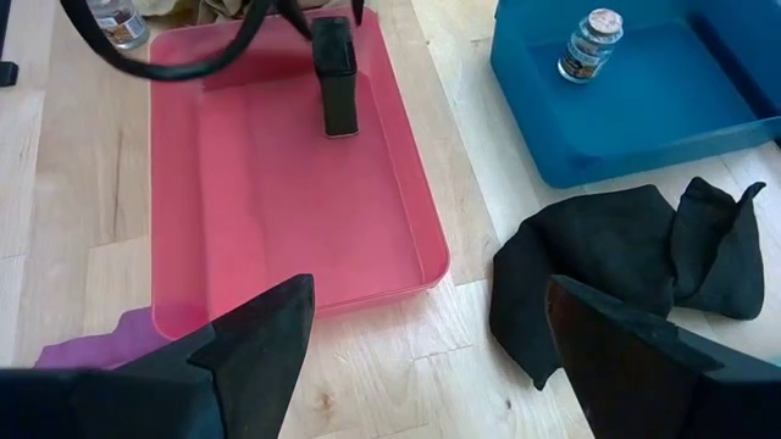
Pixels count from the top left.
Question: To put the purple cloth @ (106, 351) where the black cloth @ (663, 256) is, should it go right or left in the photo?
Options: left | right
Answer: right

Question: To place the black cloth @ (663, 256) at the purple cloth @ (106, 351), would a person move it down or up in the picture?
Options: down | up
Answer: down

